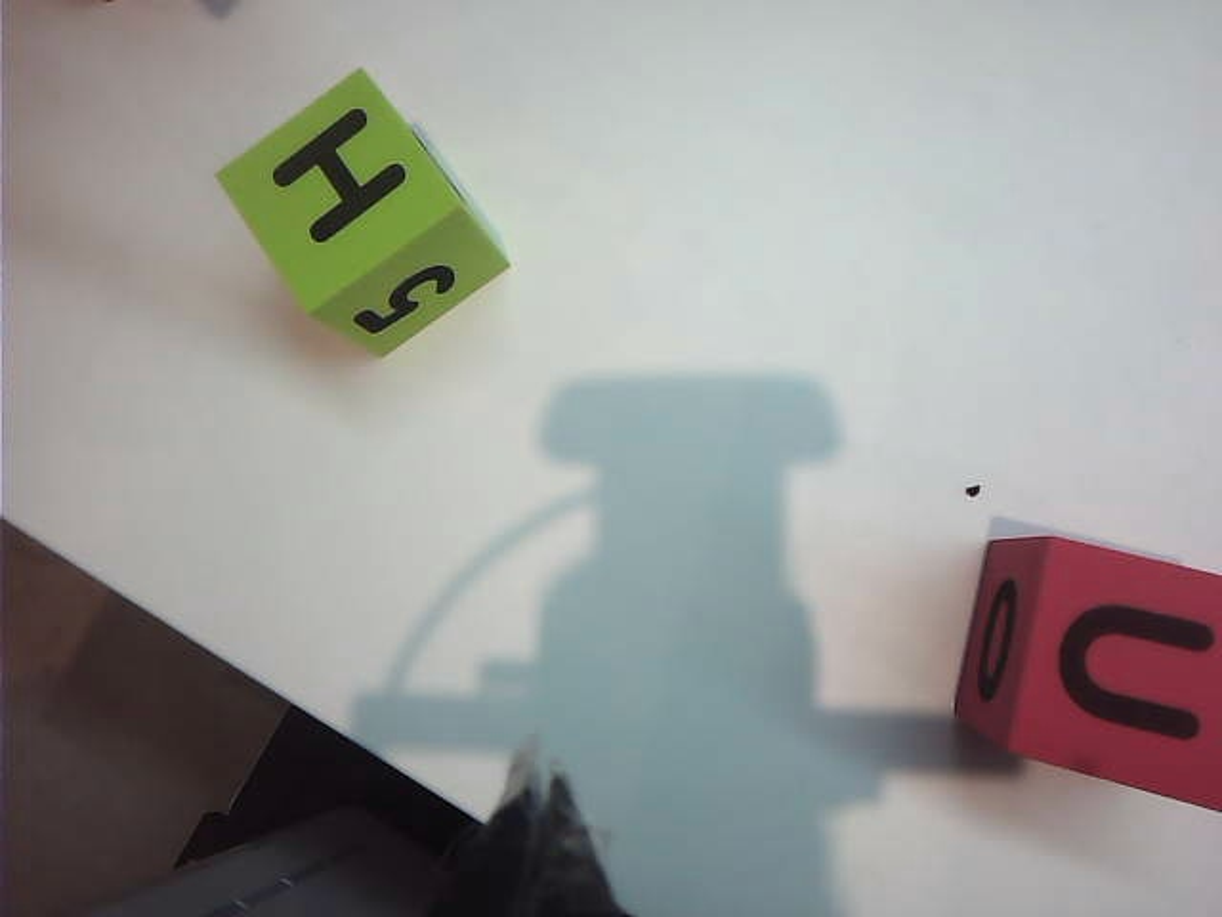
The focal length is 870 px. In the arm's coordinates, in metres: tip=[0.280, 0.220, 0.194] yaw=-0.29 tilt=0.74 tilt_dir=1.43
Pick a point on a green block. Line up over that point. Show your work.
Green block: pixel (354, 211)
Where the gripper would land: (668, 680)
Offset right in the picture ≈ -0.082 m
Offset up in the picture ≈ 0.124 m
Picture right, in the arm's axes = (cos(yaw), sin(yaw)) = (cos(-0.29), sin(-0.29)) = (0.958, -0.286)
Picture up, in the arm's axes = (-sin(yaw), cos(yaw)) = (0.286, 0.958)
Move = offset right * picture right + offset up * picture up = -0.082 * (0.958, -0.286) + 0.124 * (0.286, 0.958) = (-0.043, 0.142) m
Target = tip + move = (0.280, 0.220) + (-0.043, 0.142) = (0.237, 0.362) m
Distance to move = sqrt((-0.043)^2 + 0.142^2) = 0.148 m
Lined up before moving (within 0.02 m)? 0.148 >= 0.02, so no
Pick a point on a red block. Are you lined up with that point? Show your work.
Red block: pixel (1093, 658)
Where the gripper would land: (668, 680)
Offset right in the picture ≈ 0.099 m
Offset up in the picture ≈ 0.012 m
Picture right, in the arm's axes = (cos(yaw), sin(yaw)) = (cos(-0.29), sin(-0.29)) = (0.958, -0.286)
Picture up, in the arm's axes = (-sin(yaw), cos(yaw)) = (0.286, 0.958)
Move = offset right * picture right + offset up * picture up = 0.099 * (0.958, -0.286) + 0.012 * (0.286, 0.958) = (0.098, -0.017) m
Target = tip + move = (0.280, 0.220) + (0.098, -0.017) = (0.378, 0.203) m
Distance to move = sqrt(0.098^2 + (-0.017)^2) = 0.099 m
Lined up (within 0.02 m)? 0.099 >= 0.02, so no
